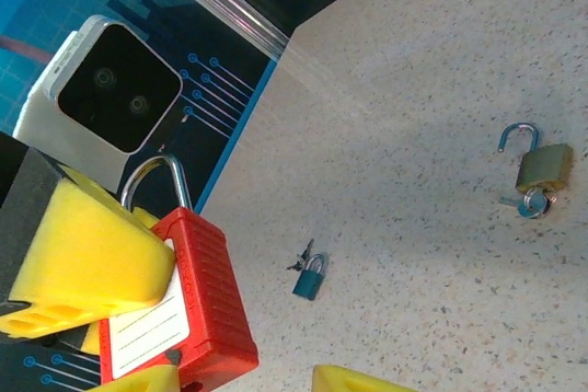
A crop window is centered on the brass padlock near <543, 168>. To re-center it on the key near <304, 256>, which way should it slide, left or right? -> left
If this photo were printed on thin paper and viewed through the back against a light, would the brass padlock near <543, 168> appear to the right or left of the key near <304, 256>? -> left
